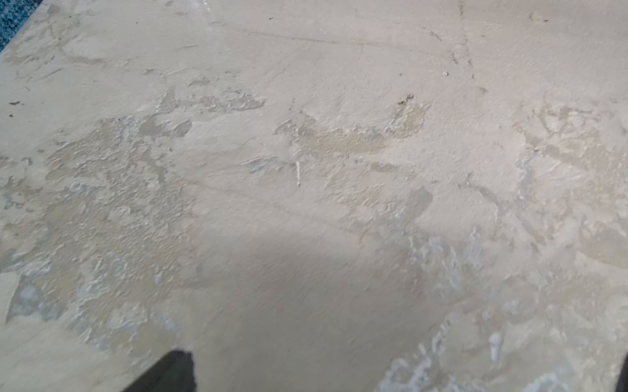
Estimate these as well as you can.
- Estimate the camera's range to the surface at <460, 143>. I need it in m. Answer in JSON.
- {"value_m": 0.186}
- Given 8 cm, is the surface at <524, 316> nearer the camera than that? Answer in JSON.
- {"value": false}
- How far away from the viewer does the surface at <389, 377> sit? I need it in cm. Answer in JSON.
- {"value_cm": 15.3}
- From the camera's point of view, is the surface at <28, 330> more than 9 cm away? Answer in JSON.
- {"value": true}
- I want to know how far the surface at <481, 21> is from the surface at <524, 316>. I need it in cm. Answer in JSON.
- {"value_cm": 14.9}
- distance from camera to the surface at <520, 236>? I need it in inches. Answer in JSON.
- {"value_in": 6.4}
